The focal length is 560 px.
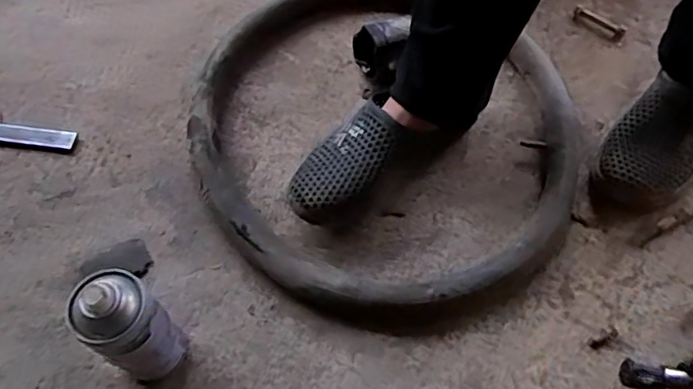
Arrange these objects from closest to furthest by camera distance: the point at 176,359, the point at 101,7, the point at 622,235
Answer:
1. the point at 176,359
2. the point at 622,235
3. the point at 101,7

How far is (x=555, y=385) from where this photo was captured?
57.9 centimetres

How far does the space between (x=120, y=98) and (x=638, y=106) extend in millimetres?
653

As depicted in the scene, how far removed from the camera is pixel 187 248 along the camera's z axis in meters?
0.657

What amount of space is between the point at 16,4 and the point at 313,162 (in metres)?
0.526

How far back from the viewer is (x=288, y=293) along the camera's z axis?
2.004 ft

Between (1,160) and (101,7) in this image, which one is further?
(101,7)

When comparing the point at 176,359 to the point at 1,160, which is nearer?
the point at 176,359

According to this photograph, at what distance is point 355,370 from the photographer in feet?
1.949

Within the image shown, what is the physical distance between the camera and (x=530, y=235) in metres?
0.623

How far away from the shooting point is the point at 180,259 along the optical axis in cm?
65.0

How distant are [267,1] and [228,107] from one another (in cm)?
18.5

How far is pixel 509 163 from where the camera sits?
0.691 meters

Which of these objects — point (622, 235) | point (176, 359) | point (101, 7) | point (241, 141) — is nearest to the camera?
point (176, 359)

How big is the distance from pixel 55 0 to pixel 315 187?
520mm

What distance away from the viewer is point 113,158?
0.699 m

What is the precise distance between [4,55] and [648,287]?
0.867 m

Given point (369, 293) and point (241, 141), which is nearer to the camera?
point (369, 293)

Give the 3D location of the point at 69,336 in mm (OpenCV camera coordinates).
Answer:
(-295, 151, 601)

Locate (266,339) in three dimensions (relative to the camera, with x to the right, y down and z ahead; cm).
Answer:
(-8.6, 15.7, 60.9)

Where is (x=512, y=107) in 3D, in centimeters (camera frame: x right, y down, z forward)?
(21.6, -11.3, 72.8)

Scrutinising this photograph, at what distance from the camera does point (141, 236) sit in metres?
0.655

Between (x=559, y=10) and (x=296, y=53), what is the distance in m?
0.378
